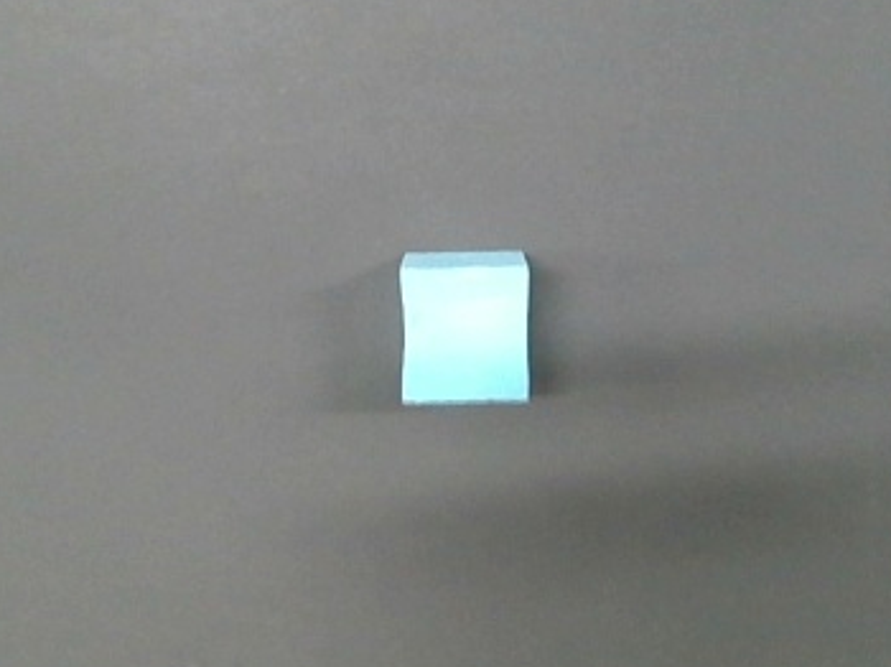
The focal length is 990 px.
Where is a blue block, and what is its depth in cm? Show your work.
Pixel: (467, 299)
Endpoints: (406, 328), (525, 328)
Apparent span = 525 - 406 = 119 px
Actual span: about 5.3 cm
Distance = focal length * actual span / apparent span = 990 * 5.3 / 119 = 44.1 cm
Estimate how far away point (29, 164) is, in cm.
47.8
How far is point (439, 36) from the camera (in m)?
0.46
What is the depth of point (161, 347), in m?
0.50
